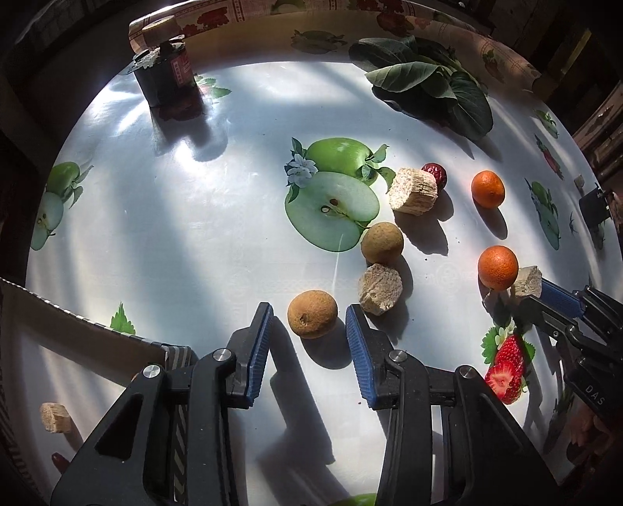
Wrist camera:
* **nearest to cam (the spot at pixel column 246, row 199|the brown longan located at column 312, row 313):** The brown longan located at column 312, row 313.
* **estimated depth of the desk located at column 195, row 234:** 13.8 cm.
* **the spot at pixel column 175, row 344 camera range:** 11.7 cm.
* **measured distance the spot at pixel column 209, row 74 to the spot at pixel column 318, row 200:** 20.7 cm.
